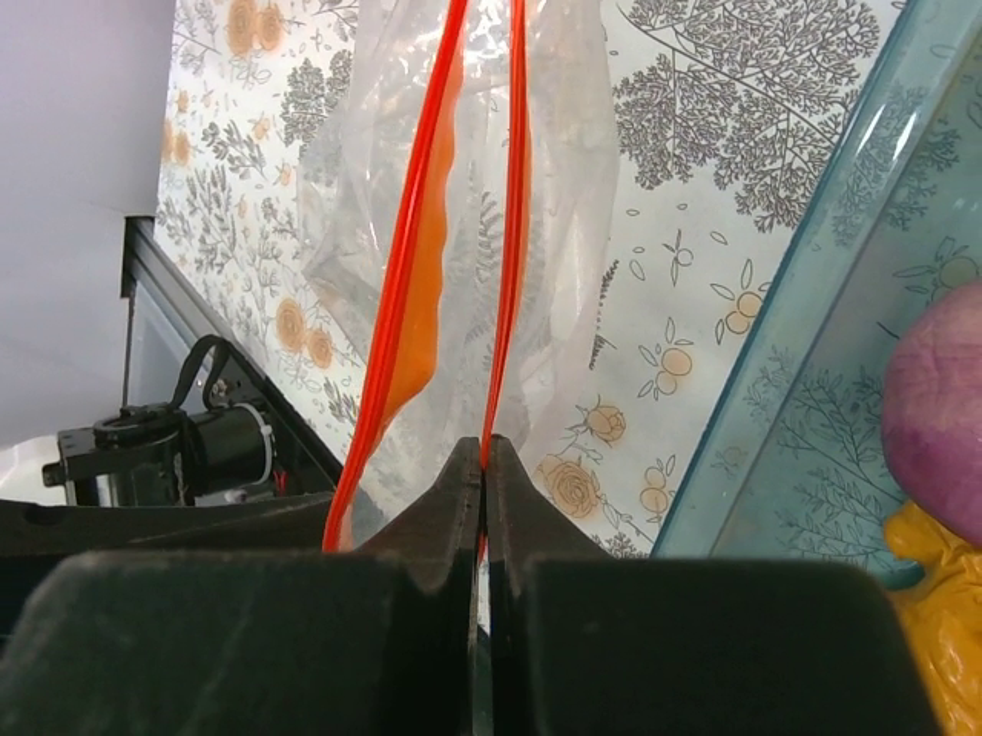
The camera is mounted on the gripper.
Operator: Tell me how much farther the gripper must advance to line up with the food at (932, 390).
Robot: 0.6 centimetres
Operator: Could you work out how far sideways the hand must move to line up with the food at (932, 390)?
Options: left: 10.5 centimetres | right: 10.5 centimetres
Robot: right: 10.5 centimetres
